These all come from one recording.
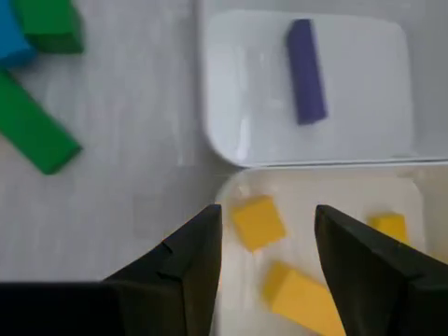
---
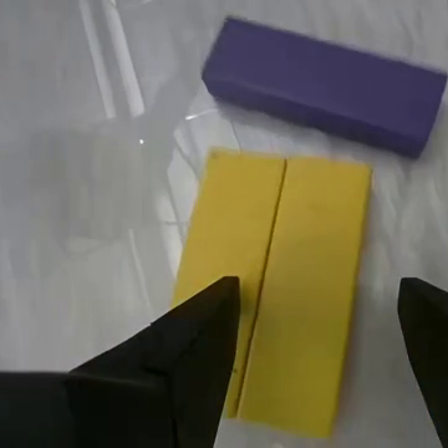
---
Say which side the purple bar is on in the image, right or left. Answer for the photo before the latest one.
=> right
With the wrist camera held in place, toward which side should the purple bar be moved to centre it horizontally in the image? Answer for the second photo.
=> left
